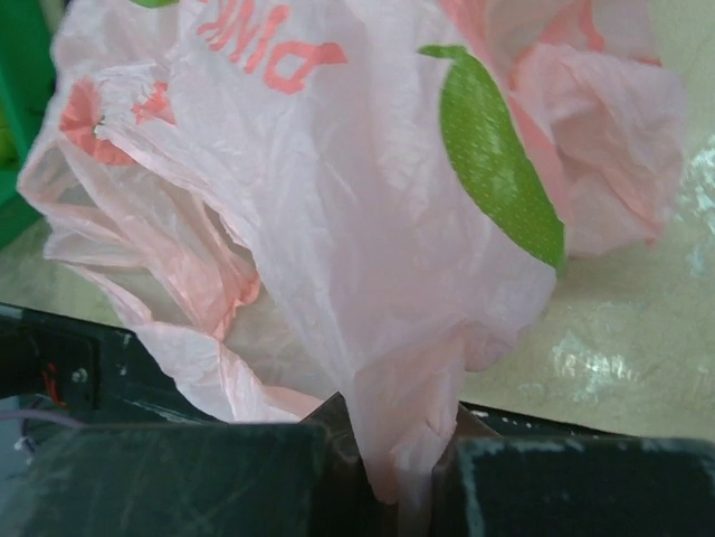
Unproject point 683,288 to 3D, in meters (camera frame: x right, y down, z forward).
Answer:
(0.164, 0.010, 0.229)

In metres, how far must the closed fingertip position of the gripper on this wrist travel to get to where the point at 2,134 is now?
0.450

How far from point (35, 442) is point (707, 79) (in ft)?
2.181

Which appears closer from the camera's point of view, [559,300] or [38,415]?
[559,300]

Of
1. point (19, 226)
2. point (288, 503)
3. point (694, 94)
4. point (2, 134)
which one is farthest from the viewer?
point (19, 226)

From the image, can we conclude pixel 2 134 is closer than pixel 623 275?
No

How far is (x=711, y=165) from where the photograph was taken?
0.218 metres

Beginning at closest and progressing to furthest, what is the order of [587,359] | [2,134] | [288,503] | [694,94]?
[288,503]
[694,94]
[587,359]
[2,134]

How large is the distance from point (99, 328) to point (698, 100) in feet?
1.632

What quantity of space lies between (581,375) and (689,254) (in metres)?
0.084

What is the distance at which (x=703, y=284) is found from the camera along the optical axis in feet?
0.735

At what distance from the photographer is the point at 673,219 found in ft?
0.748

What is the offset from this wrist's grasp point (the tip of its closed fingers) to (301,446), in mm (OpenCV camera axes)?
(-16, -16, -113)

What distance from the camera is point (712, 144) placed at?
0.713 feet

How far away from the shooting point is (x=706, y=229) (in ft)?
0.726

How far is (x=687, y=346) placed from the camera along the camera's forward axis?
230 mm

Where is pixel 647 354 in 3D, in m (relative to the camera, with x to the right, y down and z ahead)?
(0.152, 0.045, 0.240)

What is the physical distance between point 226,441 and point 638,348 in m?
0.262

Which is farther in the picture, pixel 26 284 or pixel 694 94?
pixel 26 284

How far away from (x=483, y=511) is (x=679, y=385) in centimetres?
26.2

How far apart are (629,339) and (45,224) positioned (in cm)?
53.0

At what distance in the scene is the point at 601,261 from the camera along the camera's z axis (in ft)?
0.812

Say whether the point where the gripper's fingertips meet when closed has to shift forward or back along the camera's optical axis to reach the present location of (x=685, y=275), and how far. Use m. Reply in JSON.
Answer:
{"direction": "forward", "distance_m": 0.081}

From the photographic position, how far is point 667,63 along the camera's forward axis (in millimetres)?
224

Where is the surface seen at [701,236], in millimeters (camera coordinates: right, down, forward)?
(169, -16, 223)

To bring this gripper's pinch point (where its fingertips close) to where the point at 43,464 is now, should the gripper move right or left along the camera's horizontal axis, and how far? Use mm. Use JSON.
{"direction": "left", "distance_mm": 33}

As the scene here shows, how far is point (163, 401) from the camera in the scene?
1.418 feet
